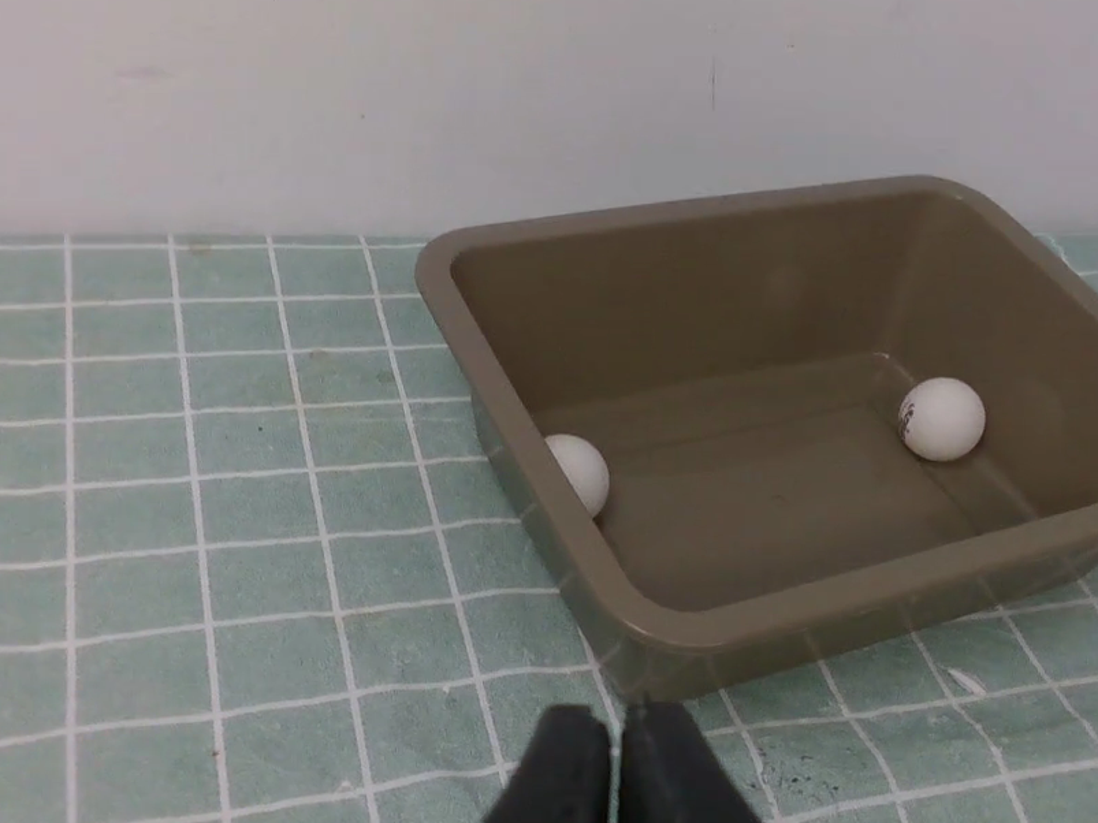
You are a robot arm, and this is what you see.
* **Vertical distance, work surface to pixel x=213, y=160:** 4cm
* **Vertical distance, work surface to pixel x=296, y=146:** 5cm
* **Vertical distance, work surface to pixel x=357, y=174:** 4cm
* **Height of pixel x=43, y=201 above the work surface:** 2cm
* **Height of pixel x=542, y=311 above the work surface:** 6cm
